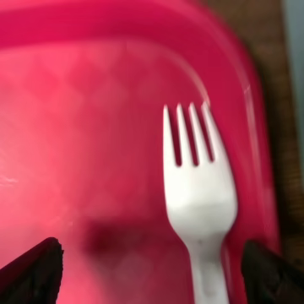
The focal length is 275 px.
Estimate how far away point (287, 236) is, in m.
0.11
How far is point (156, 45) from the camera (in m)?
0.11
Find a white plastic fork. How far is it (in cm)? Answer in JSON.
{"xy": [198, 203], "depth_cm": 10.1}
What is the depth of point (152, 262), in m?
0.11
